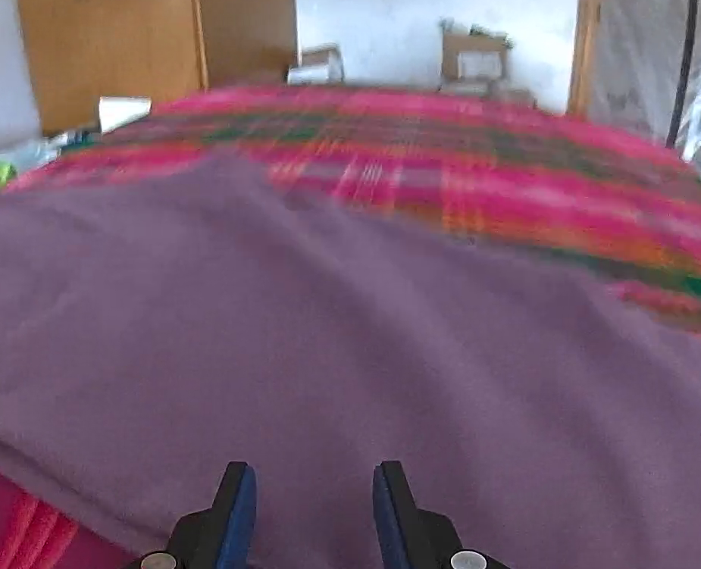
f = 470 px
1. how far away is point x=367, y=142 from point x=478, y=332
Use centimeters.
The distance is about 29.6 cm.
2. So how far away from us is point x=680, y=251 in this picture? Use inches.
Roughly 11.2 in from the viewpoint.
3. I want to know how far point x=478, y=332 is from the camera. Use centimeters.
17.9 cm, roughly.
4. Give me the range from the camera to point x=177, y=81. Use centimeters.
Maybe 115.1 cm.
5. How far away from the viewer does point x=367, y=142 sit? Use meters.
About 0.431 m.
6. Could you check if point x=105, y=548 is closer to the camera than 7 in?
yes
